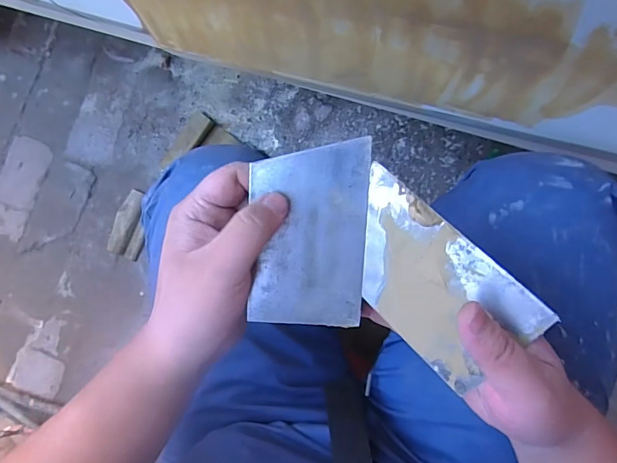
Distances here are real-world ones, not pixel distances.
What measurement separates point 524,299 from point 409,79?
0.868 feet

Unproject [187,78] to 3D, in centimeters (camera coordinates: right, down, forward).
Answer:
(-24.7, -31.2, 88.6)

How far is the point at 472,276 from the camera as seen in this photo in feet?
0.797

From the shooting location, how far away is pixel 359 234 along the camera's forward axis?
0.907 ft

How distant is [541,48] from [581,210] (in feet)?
0.401

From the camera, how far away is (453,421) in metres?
0.344

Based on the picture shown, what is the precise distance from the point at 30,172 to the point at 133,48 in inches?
13.76

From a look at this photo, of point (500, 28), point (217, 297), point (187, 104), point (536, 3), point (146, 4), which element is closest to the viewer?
point (217, 297)

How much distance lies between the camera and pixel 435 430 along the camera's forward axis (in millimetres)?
358

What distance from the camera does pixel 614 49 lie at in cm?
29.0

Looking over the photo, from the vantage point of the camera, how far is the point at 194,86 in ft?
2.897

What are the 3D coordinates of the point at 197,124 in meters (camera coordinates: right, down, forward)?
(-0.224, -0.215, 0.872)

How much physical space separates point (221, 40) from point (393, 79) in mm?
184

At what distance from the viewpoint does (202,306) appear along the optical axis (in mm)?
242

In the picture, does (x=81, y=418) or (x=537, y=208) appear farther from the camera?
(x=537, y=208)

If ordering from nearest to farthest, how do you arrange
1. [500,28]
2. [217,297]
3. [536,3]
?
[217,297] < [536,3] < [500,28]

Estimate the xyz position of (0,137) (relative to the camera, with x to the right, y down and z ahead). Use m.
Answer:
(-0.686, -0.209, 0.964)

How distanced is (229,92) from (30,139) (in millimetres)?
464

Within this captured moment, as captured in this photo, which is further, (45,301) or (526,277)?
(45,301)

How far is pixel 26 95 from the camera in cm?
95.4

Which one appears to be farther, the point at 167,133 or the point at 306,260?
the point at 167,133

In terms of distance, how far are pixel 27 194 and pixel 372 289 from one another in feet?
3.052

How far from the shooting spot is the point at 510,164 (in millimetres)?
348
